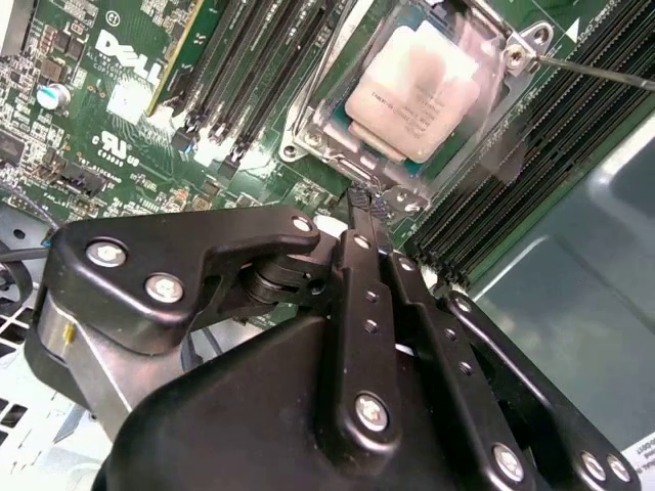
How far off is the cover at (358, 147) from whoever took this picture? 6.7 inches.
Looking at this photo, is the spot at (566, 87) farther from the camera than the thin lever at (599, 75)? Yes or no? Yes.
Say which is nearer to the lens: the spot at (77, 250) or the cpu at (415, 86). The spot at (77, 250).
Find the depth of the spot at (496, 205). 7.5 inches.
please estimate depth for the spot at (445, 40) 5.9 inches.
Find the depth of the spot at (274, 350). 2.9 inches.
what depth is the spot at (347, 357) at 2.8 inches.
